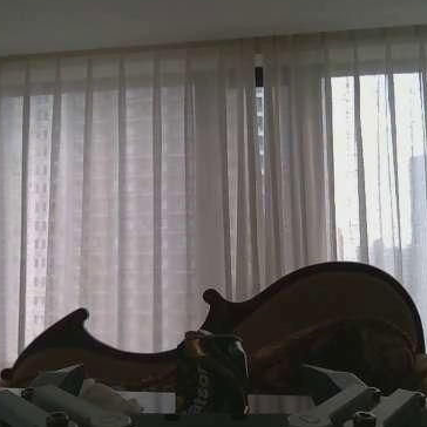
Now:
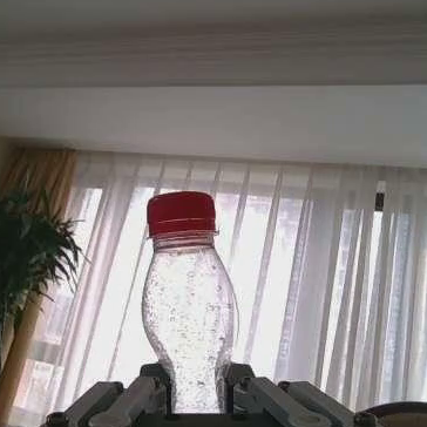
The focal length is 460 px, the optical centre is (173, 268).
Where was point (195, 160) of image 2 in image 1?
[61, 56]
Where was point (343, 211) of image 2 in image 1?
[225, 92]
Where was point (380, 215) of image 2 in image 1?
[261, 90]
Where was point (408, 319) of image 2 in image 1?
[300, 190]
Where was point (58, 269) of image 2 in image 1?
out of view
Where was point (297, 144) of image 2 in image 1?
[169, 23]
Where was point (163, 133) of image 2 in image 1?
[18, 27]
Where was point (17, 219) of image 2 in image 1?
out of view
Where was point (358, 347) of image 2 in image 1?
[259, 226]
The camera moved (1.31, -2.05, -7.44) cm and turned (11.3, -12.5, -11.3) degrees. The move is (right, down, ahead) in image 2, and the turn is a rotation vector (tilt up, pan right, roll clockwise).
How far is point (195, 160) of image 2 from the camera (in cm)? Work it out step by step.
In image 1: (61, 56)
Lens distortion: small
With the camera's turn undone = (61, 56) rotated by (-11.3, 12.5, 11.3) degrees = (198, 154)
Parallax in y = 154 - 160 = -6 px, too small to triangulate
Estimated depth ≈ 288.1 cm
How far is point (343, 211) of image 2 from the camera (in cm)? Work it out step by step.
In image 1: (225, 92)
Lens distortion: small
With the camera's turn undone = (225, 92) rotated by (-11.3, 12.5, 11.3) degrees = (351, 206)
Parallax in x = 351 - 343 = 8 px, too small to triangulate
Estimated depth ≈ 251.9 cm
